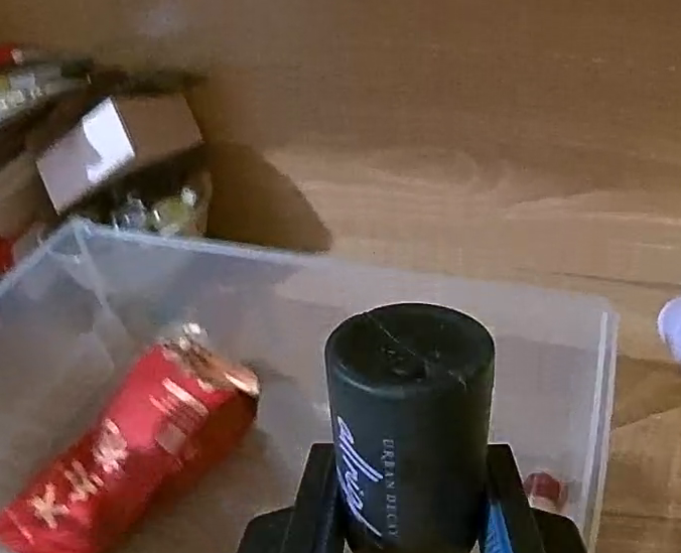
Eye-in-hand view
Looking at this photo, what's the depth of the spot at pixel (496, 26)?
approx. 28.3 cm

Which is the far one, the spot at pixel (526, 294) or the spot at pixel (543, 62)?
the spot at pixel (543, 62)

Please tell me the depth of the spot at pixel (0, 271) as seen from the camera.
approx. 35.0 cm

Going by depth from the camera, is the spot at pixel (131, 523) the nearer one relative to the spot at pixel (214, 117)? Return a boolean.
true

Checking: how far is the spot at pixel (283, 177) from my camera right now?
approx. 37.6 cm

